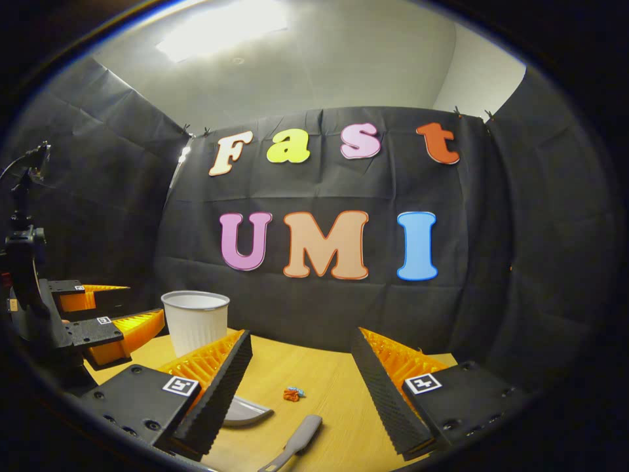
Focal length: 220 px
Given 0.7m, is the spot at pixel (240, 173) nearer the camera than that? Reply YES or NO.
NO
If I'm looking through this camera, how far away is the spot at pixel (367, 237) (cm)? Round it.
89cm
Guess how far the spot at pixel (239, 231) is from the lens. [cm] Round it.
104cm
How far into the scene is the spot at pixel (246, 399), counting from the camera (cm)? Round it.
38cm
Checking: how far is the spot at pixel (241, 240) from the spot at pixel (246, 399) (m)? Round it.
0.82m
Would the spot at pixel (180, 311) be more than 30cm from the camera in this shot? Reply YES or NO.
YES
